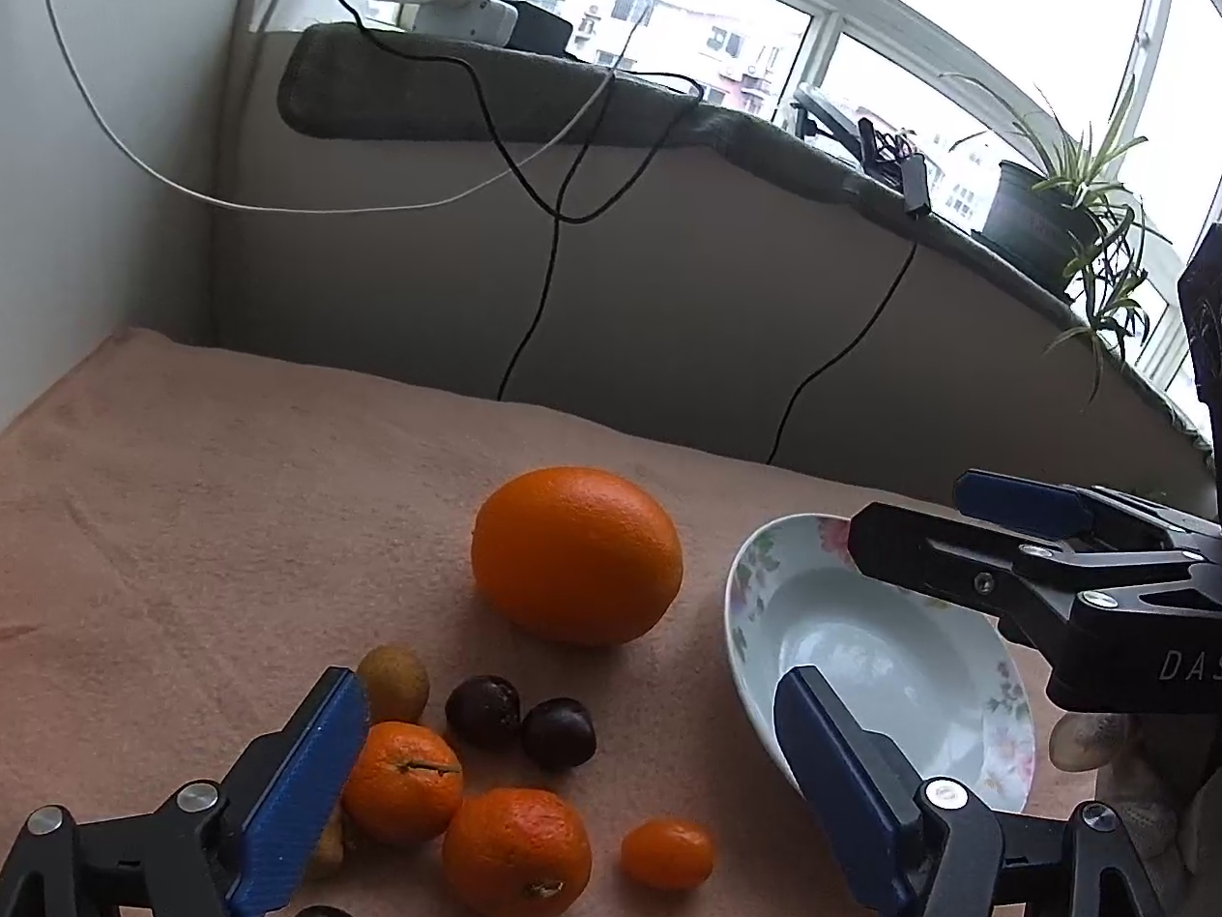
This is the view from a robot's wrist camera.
The image puts the large orange at (575, 552) at a depth of 191 mm.
Side to side, the width of the large orange at (575, 552) is about 73 mm.
The flowered plate at (924, 670) lies at roughly 254 mm from the camera.
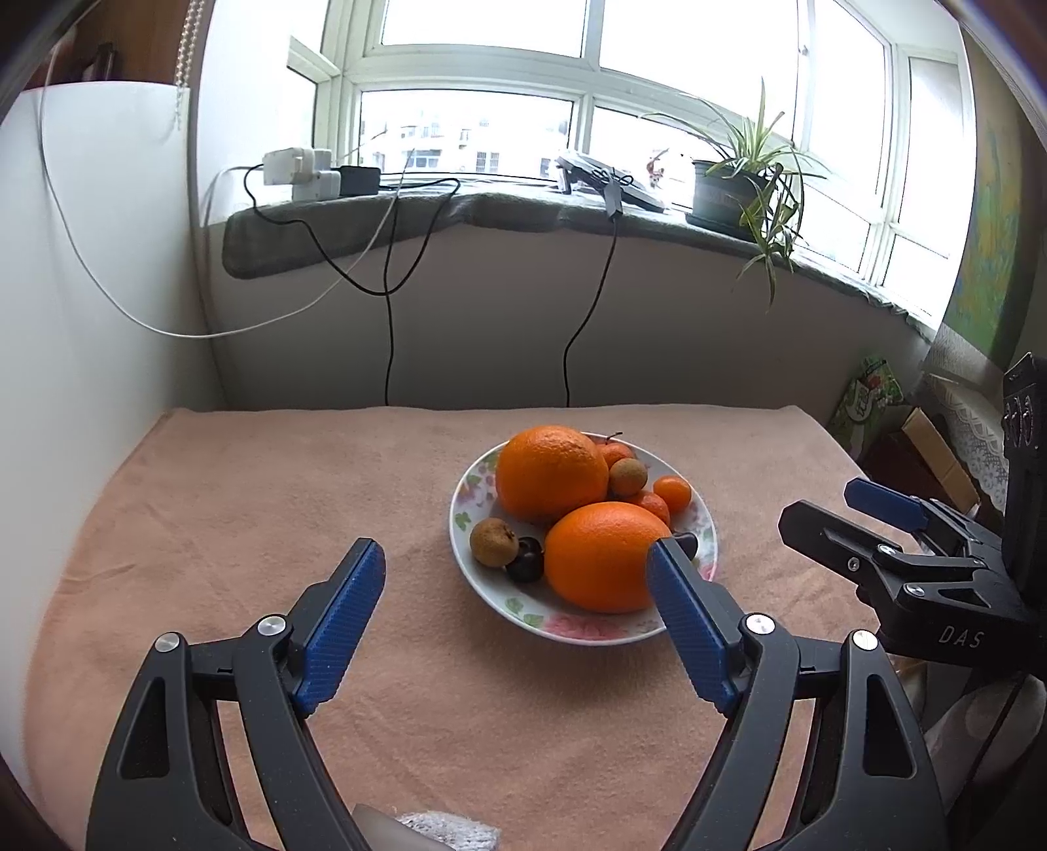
The image puts the small round brown fruit at (492, 542) at a depth of 213 mm.
Side to side, the width of the small round brown fruit at (492, 542) is about 25 mm.
The floral white plate at (532, 607) lies at roughly 208 mm from the camera.
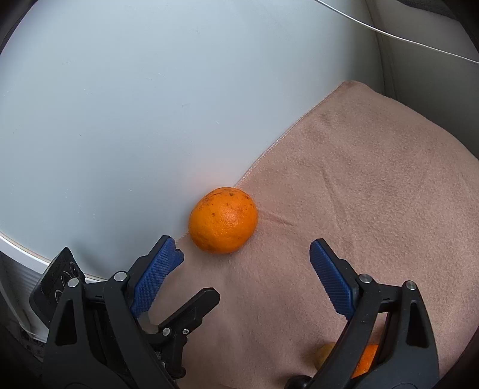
The image puts the orange at (223, 220) at a depth of 159 mm.
Side to side, the width of the orange at (223, 220) is about 71 mm.
The pink cloth at (363, 174) lies at roughly 144 mm from the camera.
